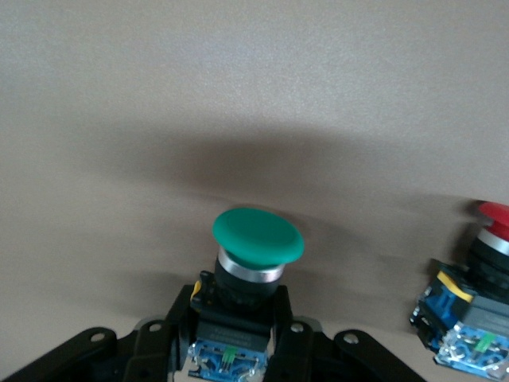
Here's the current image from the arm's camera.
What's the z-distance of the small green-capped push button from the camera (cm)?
12.2
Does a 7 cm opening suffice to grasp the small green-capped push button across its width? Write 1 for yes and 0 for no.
1
